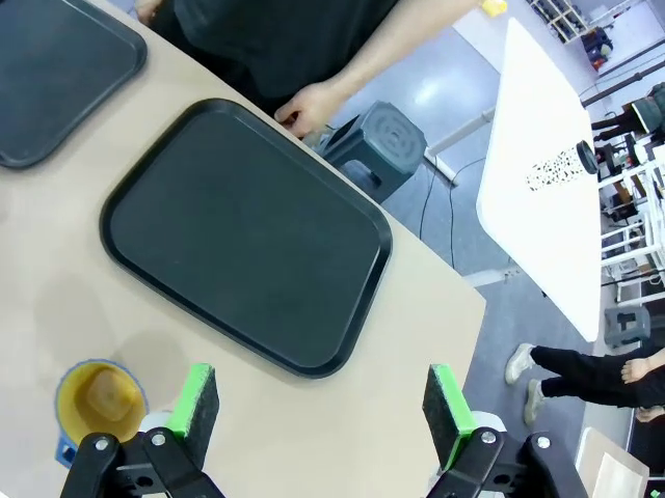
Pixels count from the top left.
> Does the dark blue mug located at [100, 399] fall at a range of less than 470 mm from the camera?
yes
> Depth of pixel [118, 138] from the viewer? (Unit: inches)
About 15.3 in.
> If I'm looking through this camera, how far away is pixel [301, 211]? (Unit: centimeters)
Approximately 48.9 cm.
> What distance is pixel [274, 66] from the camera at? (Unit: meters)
I'd say 0.517 m.
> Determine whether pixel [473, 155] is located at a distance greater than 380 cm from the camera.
no
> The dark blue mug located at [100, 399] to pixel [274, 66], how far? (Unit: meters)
Around 0.506 m, point to point.
